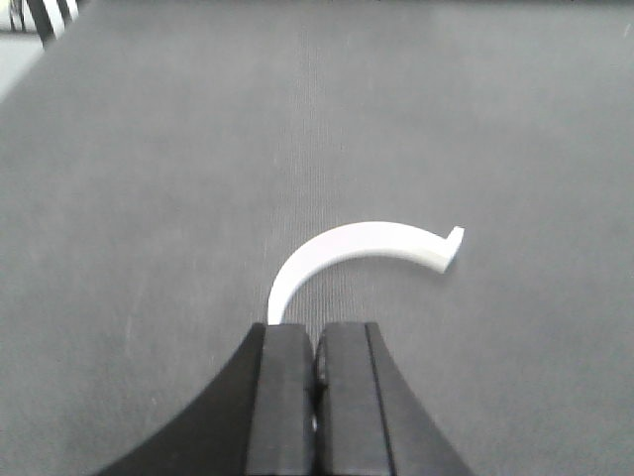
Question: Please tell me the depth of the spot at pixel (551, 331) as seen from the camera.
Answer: 338 mm

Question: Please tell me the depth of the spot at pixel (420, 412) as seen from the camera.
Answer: 81 mm

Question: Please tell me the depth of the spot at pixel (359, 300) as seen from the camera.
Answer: 354 mm

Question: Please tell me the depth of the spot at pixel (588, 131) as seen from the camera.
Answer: 513 mm

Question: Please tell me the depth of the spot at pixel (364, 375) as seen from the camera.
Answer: 89 mm

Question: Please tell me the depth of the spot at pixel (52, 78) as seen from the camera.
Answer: 587 mm

